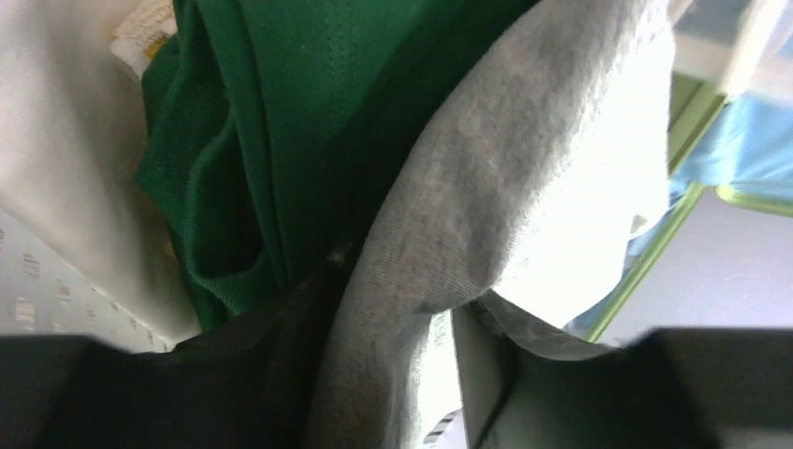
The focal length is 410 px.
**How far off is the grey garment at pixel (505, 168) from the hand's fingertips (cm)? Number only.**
6.9

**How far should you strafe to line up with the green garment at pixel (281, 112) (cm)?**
left: 2.3

